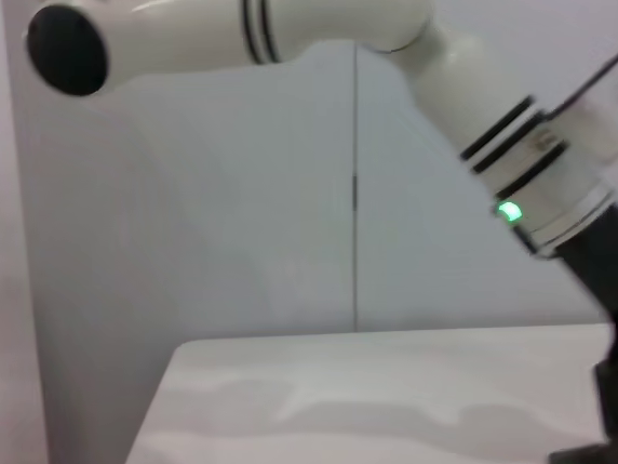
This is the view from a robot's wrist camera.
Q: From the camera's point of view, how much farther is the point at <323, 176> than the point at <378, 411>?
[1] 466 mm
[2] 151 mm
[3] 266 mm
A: [2] 151 mm
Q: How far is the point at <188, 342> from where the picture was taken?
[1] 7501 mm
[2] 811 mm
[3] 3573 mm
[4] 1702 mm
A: [2] 811 mm
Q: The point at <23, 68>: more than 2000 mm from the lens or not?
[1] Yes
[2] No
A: [2] No
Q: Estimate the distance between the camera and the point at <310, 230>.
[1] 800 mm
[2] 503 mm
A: [1] 800 mm
